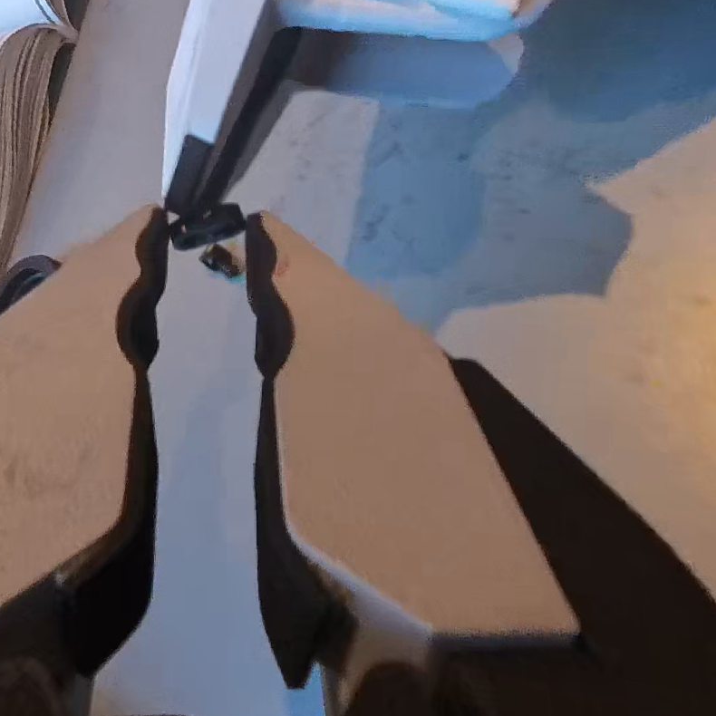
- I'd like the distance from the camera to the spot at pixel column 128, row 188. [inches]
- Approximately 11 in.
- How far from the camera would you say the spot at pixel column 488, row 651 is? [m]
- Depth: 0.07 m.
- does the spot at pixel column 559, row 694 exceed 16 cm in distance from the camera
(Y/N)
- N
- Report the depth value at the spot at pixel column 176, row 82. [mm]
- The camera is 131 mm from the spot at pixel column 176, row 82.
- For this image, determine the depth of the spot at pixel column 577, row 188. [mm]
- Approximately 192 mm.
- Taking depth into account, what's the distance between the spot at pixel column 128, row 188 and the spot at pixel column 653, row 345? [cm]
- ~19 cm
